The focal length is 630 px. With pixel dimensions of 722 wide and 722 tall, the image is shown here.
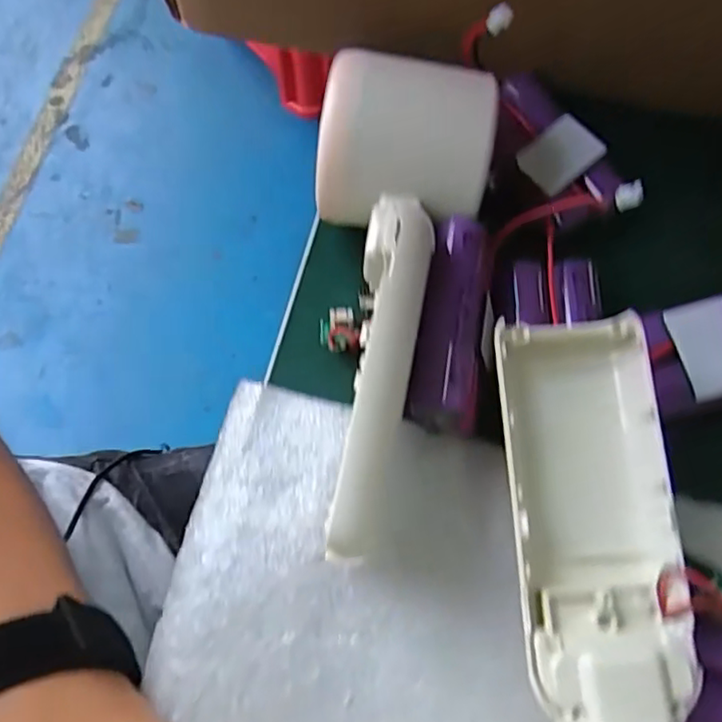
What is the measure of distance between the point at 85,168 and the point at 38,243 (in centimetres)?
15.7

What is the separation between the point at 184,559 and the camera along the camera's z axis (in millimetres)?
203

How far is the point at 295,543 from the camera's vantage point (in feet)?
0.663

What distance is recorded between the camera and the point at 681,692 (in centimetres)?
15.6

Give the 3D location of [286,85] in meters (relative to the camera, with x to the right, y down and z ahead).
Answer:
(-0.132, -0.486, 1.117)

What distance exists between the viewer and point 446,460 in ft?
0.685

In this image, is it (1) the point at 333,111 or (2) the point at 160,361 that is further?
(2) the point at 160,361

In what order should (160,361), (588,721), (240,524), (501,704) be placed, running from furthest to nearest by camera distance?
(160,361)
(240,524)
(501,704)
(588,721)

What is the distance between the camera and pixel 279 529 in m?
0.204

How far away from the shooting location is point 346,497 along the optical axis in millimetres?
157

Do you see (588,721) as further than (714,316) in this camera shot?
No

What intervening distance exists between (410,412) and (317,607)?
0.066m

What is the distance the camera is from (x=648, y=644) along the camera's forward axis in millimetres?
160

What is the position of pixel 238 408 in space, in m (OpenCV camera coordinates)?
(-0.043, 0.016, 0.220)

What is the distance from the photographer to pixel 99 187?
3.552 feet

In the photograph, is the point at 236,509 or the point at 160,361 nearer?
the point at 236,509

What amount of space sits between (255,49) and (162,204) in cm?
30.1

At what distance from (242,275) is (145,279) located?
0.508 ft

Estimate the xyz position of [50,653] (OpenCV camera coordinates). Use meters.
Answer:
(-0.089, 0.084, 0.182)

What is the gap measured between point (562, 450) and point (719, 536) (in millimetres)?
66

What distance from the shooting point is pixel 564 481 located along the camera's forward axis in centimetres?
18.1

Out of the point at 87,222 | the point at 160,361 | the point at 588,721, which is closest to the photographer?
the point at 588,721

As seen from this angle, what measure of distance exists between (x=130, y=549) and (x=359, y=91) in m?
0.293
